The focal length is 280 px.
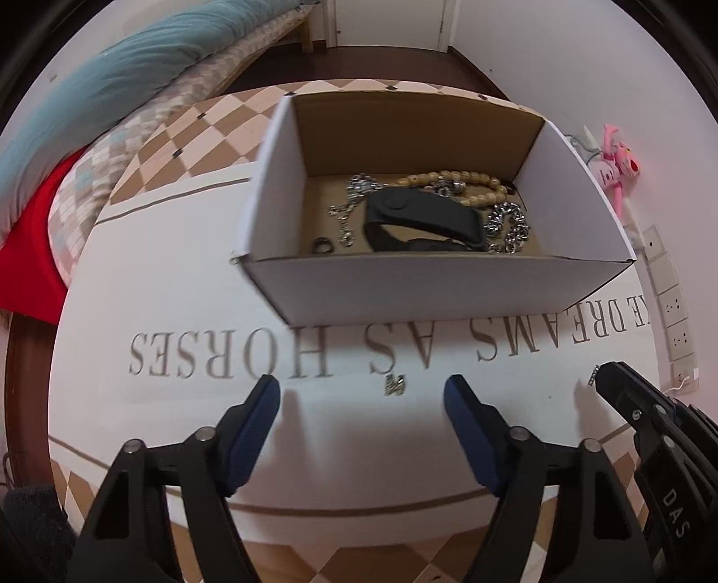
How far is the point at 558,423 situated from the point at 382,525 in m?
0.117

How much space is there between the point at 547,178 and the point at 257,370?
0.223m

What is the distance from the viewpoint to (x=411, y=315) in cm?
13.8

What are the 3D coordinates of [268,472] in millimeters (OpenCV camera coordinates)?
(-47, 87, 117)

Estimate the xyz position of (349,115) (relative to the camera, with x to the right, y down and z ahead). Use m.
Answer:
(-0.007, -0.115, 0.140)

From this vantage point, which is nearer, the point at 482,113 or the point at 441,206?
the point at 441,206

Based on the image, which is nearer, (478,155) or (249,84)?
(478,155)

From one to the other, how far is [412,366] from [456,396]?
39mm

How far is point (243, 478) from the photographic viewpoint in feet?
0.213

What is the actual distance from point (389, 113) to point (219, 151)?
0.171 m

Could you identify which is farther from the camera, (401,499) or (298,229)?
(298,229)

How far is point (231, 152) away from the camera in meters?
0.207

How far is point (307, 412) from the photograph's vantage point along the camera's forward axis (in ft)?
0.425

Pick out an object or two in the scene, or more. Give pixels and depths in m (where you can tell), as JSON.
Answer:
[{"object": "teal duvet", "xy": [121, 85]}, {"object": "black strap", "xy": [422, 220], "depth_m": 0.108}, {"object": "tan bead strand", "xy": [491, 198]}, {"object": "open white cardboard box", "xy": [449, 287], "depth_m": 0.107}, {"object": "small ring", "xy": [322, 245]}]

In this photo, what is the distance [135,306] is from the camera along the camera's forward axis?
151 mm

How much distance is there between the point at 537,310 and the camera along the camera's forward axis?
0.140m

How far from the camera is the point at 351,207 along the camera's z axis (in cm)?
17.4

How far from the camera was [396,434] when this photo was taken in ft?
0.412
